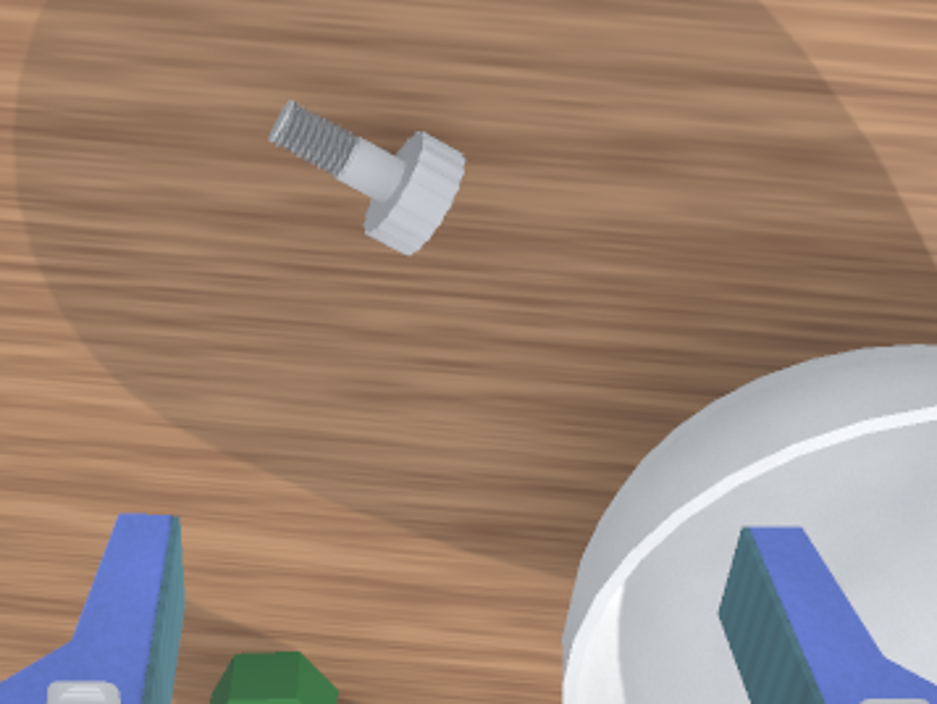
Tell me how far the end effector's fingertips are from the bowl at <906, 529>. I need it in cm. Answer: I'd put it at 20.2 centimetres.
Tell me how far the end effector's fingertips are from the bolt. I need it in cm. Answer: I'd put it at 11.1 centimetres.
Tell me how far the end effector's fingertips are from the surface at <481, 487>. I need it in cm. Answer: I'd put it at 15.9 centimetres.
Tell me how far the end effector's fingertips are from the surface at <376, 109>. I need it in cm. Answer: I'd put it at 12.8 centimetres.
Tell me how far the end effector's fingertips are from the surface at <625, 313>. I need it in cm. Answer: I'd put it at 14.3 centimetres.
